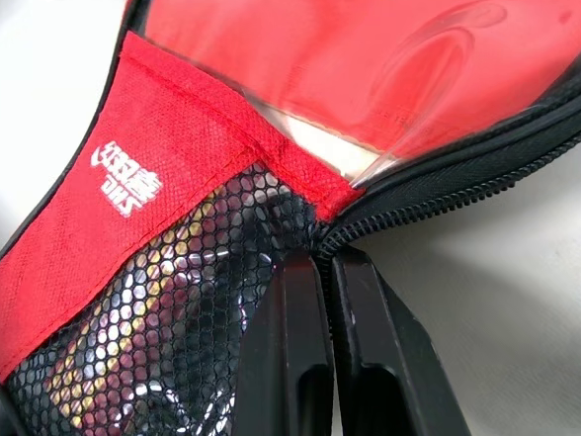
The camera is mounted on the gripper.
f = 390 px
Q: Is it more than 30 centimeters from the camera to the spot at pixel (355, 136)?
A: No
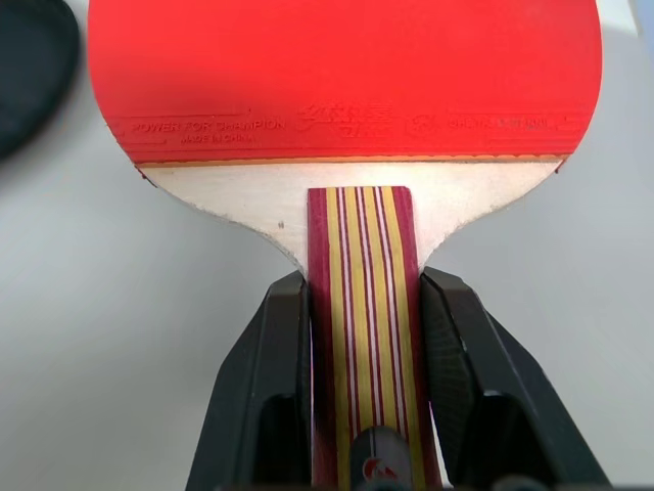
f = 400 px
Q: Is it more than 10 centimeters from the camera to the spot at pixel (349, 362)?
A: No
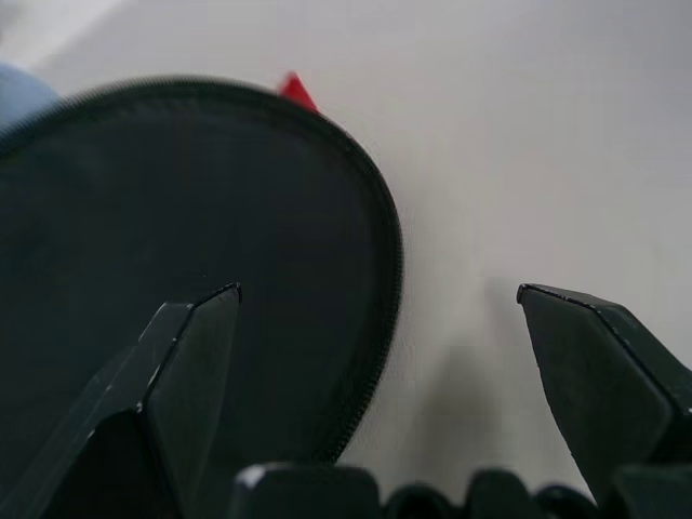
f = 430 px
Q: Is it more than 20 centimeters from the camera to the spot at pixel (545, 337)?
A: No
